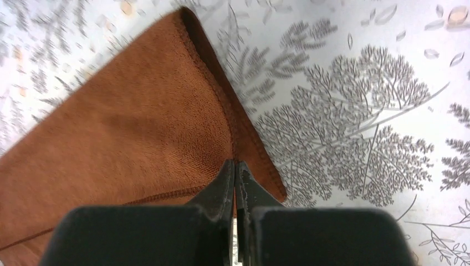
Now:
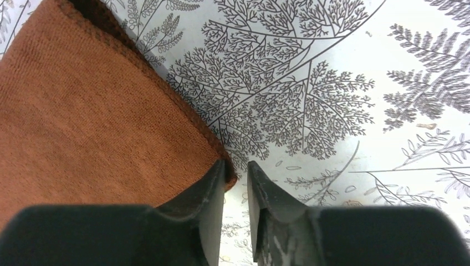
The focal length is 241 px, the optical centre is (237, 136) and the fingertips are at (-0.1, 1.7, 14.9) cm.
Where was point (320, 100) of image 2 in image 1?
[382, 156]
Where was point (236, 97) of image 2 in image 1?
[310, 146]
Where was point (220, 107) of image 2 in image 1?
[295, 151]
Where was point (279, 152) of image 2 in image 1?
[341, 195]
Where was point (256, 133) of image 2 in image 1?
[322, 176]
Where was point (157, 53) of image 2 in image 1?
[251, 105]
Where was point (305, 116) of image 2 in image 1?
[368, 168]
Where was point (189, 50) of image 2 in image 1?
[277, 106]
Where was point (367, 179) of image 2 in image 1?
[423, 231]
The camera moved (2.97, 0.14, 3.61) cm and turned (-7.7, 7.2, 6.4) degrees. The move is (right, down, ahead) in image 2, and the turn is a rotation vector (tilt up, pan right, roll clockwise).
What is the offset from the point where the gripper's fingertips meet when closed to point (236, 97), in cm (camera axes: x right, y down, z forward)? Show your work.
Same point in image 1: (310, 146)
Lens distortion: small
With the camera's turn undone = (310, 146) rotated by (7.7, -7.2, -6.4) degrees = (277, 107)
Shift in x = 277 - 236 = 41 px
Pixels from centre = 277 - 237 = 40 px
Depth = (focal length * move right - pixels from centre * move ahead) / shift = (241 * 2.97 - 40 * 3.61) / 41 = (715.77 - 144.4) / 41 = 571.37 / 41 = 13.9 cm
Right of the camera = (x - centre x) * depth / focal length = (236 - 237) * 13.9 / 241 = -0.1 cm
Down from the camera = (y - centre y) * depth / focal length = (97 - 136) * 13.9 / 241 = -2.2 cm
From the fingertips = (right, down, depth) - fingertips = (-0.1, -2.2, 13.9) - (-0.1, 1.7, 14.9) = (0.0, -3.9, -1.0) cm
Between the fingers? no
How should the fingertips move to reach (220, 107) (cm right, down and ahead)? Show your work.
Same point in image 1: (295, 151)
Lens distortion: small
With the camera's turn undone = (295, 151) rotated by (7.7, -7.2, -6.4) degrees = (263, 114)
Shift in x = 263 - 220 = 43 px
Pixels from centre = 263 - 237 = 26 px
Depth = (focal length * move right - pixels from centre * move ahead) / shift = (241 * 2.97 - 26 * 3.61) / 43 = (715.77 - 93.86) / 43 = 621.91 / 43 = 14.5 cm
Right of the camera = (x - centre x) * depth / focal length = (220 - 237) * 14.5 / 241 = -1.0 cm
Down from the camera = (y - centre y) * depth / focal length = (107 - 136) * 14.5 / 241 = -1.7 cm
From the fingertips = (right, down, depth) - fingertips = (-1.0, -1.7, 14.5) - (-0.1, 1.7, 14.9) = (-0.9, -3.4, -0.4) cm
Between the fingers? no
